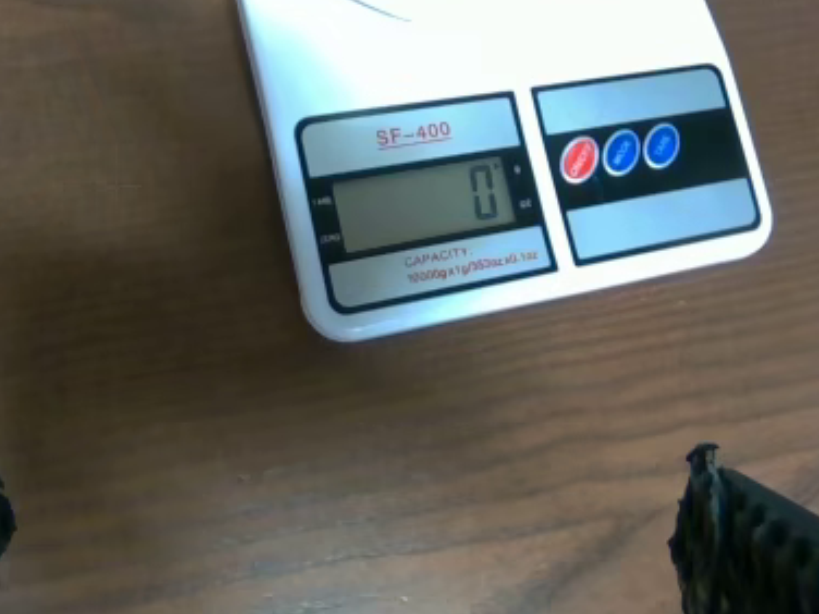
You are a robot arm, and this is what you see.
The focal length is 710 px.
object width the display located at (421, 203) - 1.9 centimetres.
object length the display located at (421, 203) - 5.1 centimetres.
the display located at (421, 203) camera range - 20.1 centimetres.
